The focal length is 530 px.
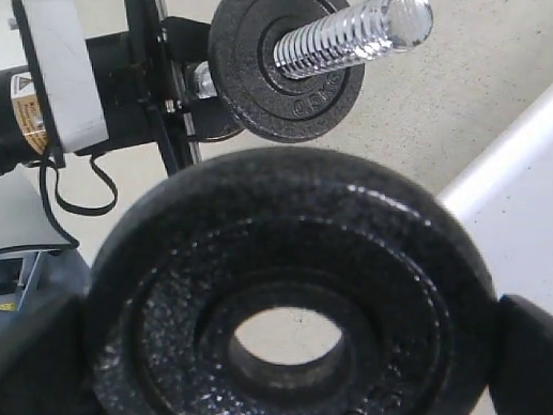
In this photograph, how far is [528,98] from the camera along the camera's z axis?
27.4cm

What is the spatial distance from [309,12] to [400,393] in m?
0.164

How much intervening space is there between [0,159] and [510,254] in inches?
10.45

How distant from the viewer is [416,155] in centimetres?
32.4

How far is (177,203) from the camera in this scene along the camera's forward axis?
3.49 inches

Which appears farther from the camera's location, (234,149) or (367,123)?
(234,149)

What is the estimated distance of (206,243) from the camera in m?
0.090

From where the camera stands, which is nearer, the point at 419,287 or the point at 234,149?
the point at 419,287

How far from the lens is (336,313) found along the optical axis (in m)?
0.096

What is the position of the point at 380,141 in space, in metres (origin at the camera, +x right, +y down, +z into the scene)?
(0.068, -0.043, 0.344)

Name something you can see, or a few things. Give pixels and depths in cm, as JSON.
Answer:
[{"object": "black plate", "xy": [307, 246], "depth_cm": 9.0}]

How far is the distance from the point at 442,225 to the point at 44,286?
2.740 m

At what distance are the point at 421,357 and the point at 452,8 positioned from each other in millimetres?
264

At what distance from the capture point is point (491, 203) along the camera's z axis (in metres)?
0.288

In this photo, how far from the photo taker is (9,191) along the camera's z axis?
0.867 meters

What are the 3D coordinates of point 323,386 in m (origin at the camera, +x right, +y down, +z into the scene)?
(0.009, 0.035, 0.105)

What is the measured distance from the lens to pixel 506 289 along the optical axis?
0.283 m

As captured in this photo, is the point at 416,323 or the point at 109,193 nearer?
the point at 416,323
